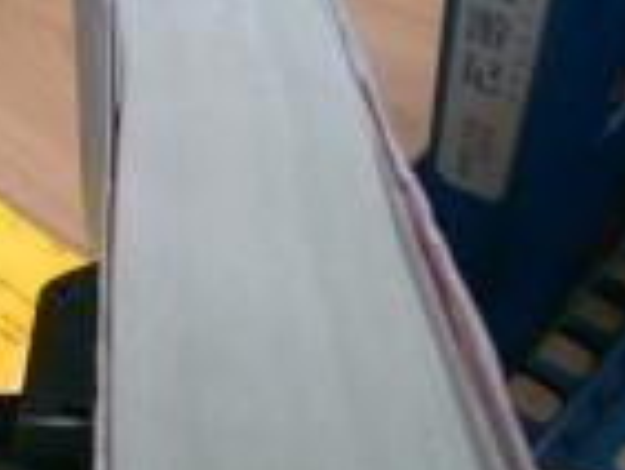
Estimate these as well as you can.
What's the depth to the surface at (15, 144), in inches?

17.9in or so.

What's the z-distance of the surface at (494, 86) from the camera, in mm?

Looks like 241mm.

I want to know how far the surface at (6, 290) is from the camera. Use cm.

It's about 38.2cm away.

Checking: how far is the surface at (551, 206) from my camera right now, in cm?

Looks like 29.3cm.

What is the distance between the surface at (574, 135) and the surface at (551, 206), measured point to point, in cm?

That's roughly 2.9cm.

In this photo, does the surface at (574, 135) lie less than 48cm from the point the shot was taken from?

Yes

